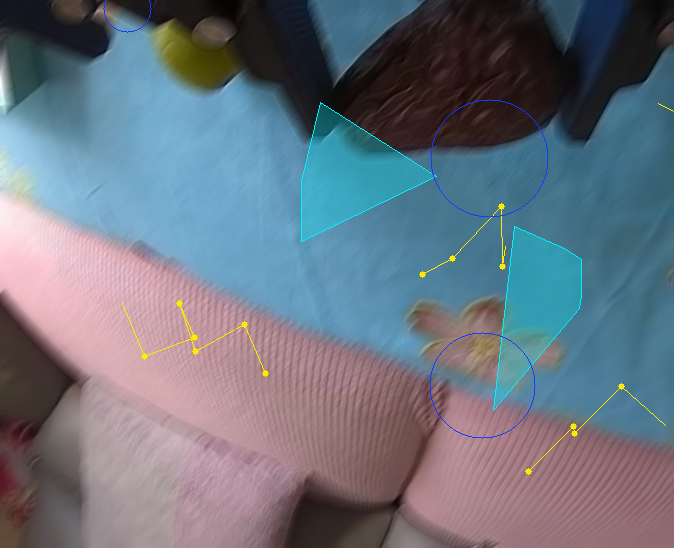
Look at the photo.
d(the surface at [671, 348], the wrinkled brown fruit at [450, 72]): 20.5 centimetres
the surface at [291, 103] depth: 10.4 centimetres
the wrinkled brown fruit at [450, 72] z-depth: 9.5 centimetres
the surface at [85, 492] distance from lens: 78.1 centimetres
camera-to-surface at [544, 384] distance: 28.3 centimetres
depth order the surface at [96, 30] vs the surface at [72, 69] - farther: the surface at [72, 69]
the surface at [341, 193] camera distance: 24.3 centimetres
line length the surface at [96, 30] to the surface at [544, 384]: 30.4 centimetres
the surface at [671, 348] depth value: 21.3 centimetres
